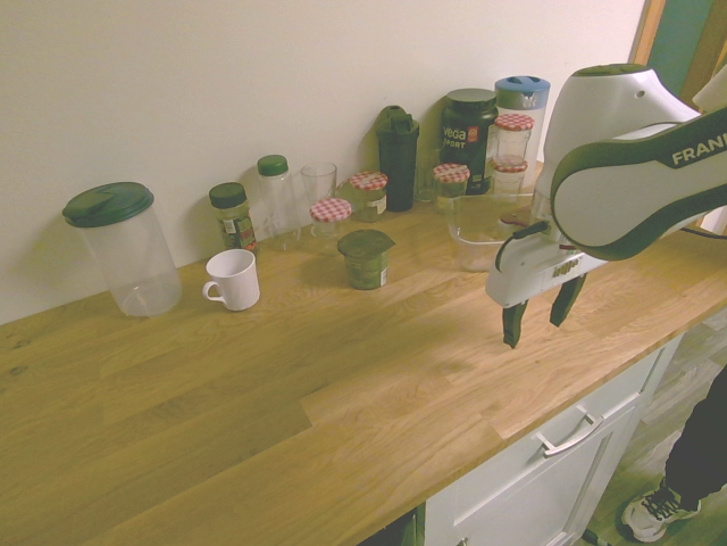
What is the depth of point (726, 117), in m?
0.282
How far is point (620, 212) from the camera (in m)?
0.341
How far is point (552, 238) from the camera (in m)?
0.503
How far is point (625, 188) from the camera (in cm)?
33.4
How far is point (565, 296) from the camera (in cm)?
61.6
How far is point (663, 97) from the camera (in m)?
0.397
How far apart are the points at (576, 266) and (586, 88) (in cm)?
22.3
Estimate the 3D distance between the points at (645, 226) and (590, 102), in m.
0.151
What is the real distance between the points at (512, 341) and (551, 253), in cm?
14.8
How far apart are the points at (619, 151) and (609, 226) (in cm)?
5.7
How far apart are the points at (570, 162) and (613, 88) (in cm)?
9.7
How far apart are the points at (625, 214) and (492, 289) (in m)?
0.205
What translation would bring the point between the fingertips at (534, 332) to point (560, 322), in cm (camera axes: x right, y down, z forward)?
3.9, -1.4, 0.5
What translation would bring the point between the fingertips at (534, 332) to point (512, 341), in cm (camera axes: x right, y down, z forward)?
-4.0, 0.9, -2.7
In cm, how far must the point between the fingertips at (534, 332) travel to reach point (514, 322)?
7.2
